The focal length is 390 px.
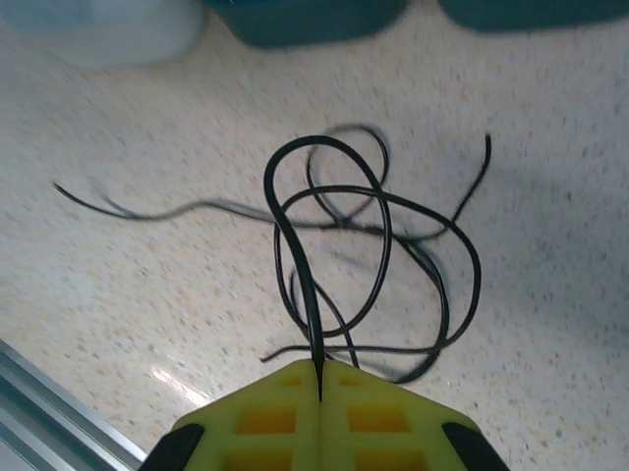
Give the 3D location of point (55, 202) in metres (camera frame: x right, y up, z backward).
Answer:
(-0.224, 0.032, -0.327)

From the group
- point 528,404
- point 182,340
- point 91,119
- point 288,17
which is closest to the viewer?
point 528,404

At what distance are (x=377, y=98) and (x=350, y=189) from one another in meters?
0.07

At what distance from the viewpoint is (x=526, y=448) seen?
0.731 feet

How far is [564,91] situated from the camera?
257 millimetres

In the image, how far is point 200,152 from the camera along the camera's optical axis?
30.7cm

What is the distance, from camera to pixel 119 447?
0.912 feet

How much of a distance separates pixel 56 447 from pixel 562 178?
410 millimetres

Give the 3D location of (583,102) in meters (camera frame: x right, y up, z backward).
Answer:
(0.178, 0.091, -0.253)

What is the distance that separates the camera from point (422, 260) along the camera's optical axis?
0.26m

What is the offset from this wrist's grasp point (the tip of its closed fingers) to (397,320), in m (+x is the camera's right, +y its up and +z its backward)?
(0.052, -0.018, -0.159)

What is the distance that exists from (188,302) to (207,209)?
72 millimetres

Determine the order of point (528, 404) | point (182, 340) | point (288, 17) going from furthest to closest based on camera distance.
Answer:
1. point (182, 340)
2. point (288, 17)
3. point (528, 404)

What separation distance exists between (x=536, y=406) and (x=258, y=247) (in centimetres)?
20.3

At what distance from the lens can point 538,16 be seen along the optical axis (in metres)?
0.24

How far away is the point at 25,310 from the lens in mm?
313

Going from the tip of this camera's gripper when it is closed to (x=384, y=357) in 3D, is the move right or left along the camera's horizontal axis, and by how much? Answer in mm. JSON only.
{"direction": "right", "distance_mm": 43}

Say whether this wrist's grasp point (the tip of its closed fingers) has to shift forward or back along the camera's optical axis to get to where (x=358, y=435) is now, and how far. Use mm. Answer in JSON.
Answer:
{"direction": "back", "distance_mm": 32}

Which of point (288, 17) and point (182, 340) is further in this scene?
point (182, 340)

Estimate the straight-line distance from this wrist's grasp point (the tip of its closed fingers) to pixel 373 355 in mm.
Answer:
167

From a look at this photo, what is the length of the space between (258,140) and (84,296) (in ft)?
0.61

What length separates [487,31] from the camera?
0.27m

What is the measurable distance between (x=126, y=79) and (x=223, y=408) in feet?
1.16

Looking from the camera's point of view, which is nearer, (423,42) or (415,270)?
(415,270)

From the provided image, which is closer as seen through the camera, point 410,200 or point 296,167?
point 410,200

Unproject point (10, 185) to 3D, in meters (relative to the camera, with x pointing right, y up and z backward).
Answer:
(-0.274, 0.048, -0.342)

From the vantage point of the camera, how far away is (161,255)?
0.973ft
